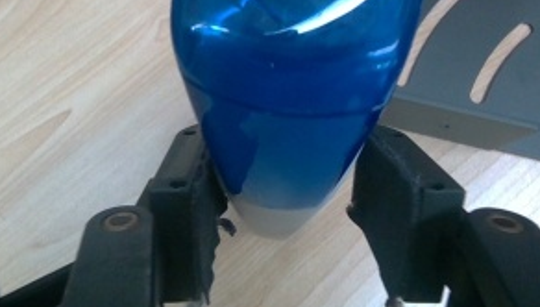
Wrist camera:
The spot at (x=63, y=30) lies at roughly 23 cm from the camera.
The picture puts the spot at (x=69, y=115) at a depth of 22 cm.
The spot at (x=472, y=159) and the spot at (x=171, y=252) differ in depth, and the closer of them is the spot at (x=171, y=252).
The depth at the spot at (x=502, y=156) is 21 cm.
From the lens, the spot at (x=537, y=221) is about 20 cm away.
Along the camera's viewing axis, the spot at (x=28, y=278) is 20 cm out.
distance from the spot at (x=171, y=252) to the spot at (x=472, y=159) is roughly 18 cm
